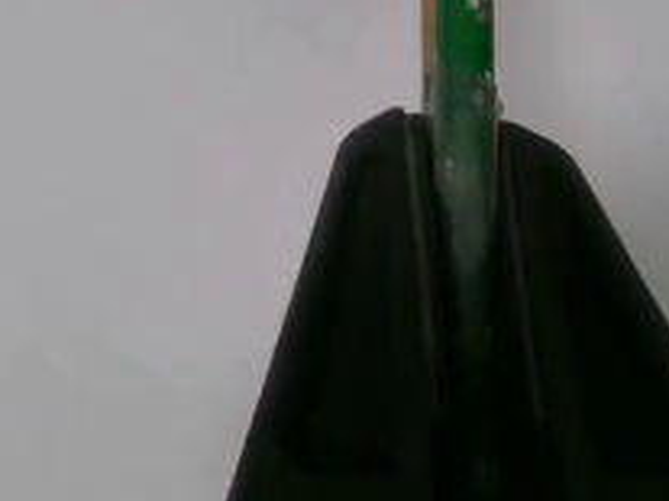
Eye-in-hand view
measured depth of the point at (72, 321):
248 mm.
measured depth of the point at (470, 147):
124 mm.
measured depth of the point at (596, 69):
249 mm.
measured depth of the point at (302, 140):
247 mm.
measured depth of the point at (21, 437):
246 mm.
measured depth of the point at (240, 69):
249 mm.
